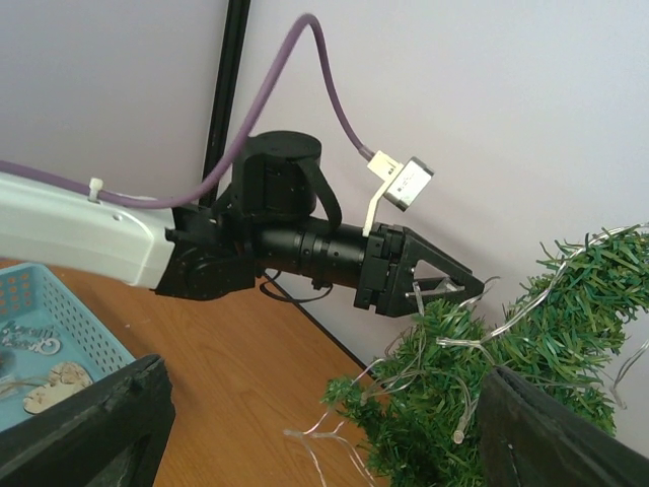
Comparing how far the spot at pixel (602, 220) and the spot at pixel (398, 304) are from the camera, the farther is the spot at pixel (602, 220).
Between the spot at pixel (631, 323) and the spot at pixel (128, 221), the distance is 511 millimeters.
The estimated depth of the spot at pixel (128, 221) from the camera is 283 millimeters.
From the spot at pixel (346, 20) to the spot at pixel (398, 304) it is 485 millimeters.
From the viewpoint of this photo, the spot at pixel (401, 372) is 278 millimeters away.
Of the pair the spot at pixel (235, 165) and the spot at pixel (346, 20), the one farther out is the spot at pixel (346, 20).
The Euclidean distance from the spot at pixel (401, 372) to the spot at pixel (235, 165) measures 201 millimeters.
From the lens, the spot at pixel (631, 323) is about 431 millimeters away.
